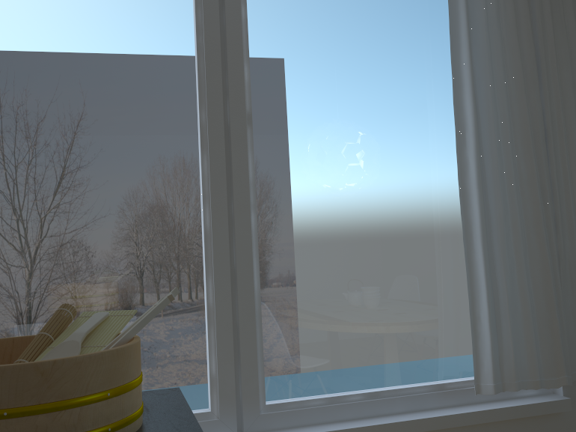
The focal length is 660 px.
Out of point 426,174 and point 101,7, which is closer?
point 101,7

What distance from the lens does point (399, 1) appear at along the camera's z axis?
2.83 m

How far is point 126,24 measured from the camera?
2522 millimetres

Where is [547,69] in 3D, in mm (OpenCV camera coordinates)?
(1124, -634, 2818)

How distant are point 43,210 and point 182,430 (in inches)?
61.9

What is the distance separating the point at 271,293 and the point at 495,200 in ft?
3.22

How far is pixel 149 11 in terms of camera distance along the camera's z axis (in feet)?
8.36

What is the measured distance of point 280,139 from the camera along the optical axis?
104 inches

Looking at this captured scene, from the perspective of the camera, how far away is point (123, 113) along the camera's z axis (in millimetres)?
2501

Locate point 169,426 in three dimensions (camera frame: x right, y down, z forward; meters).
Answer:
(-0.19, 0.34, 1.09)

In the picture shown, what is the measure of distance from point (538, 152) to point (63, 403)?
232 centimetres

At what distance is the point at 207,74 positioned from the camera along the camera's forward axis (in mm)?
2559

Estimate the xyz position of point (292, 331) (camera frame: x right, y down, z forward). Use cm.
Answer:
(2, 45, 262)

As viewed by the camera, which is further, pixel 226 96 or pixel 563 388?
pixel 563 388

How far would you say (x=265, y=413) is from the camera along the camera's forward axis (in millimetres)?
2545

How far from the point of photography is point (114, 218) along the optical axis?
2470 millimetres

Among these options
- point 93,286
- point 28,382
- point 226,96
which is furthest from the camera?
point 226,96

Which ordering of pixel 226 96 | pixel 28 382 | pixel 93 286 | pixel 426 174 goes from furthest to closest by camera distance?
pixel 426 174, pixel 226 96, pixel 93 286, pixel 28 382

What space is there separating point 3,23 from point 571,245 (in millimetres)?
2416

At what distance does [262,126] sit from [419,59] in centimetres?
77

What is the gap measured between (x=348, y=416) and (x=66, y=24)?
1.85m

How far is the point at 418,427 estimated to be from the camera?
8.47 ft

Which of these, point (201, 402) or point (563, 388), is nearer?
point (201, 402)
